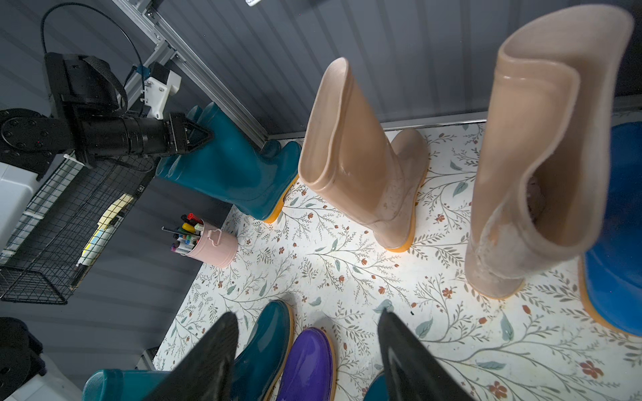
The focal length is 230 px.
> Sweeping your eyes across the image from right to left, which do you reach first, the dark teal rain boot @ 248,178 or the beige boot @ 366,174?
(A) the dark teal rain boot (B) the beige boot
B
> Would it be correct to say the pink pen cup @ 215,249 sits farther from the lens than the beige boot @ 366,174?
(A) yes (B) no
A
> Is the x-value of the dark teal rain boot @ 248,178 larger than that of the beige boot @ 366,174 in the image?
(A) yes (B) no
B
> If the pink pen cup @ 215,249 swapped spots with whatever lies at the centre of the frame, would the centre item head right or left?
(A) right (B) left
B
